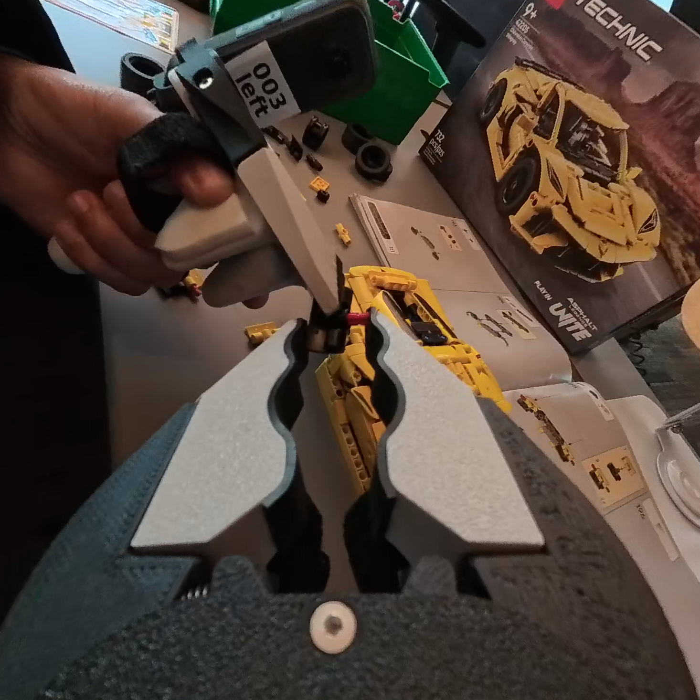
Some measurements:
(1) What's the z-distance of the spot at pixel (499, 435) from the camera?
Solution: 8.4 cm
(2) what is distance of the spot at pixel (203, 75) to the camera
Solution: 14.9 cm
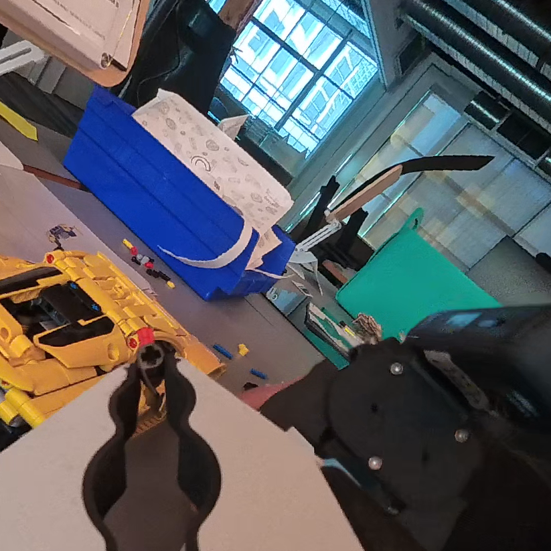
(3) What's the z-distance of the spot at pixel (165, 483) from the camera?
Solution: 29.2 cm
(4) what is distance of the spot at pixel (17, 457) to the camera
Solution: 8.4 cm
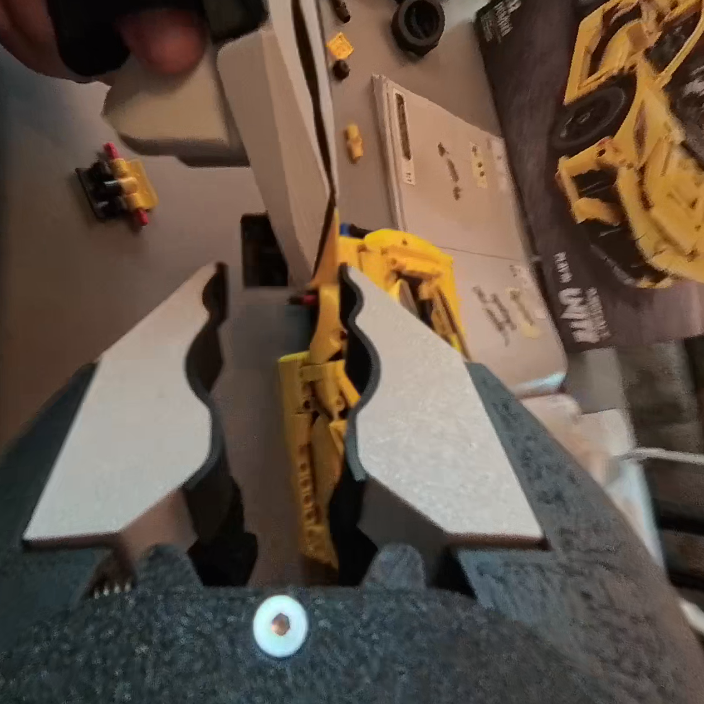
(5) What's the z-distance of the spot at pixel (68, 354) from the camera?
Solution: 16.9 cm
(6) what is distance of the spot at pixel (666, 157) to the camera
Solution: 41.8 cm
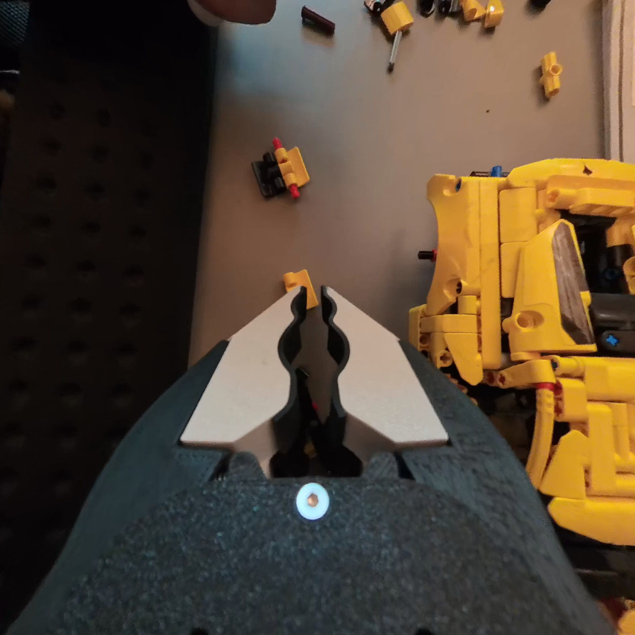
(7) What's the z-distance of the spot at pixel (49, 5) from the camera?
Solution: 15.1 cm
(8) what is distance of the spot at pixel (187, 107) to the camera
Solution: 15.9 cm
